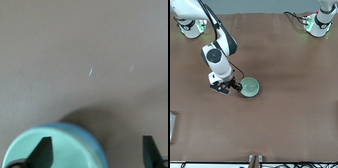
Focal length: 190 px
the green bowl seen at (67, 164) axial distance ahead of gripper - 7 centimeters
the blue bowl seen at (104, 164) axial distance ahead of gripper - 7 centimeters
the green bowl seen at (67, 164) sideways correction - 4 centimeters left
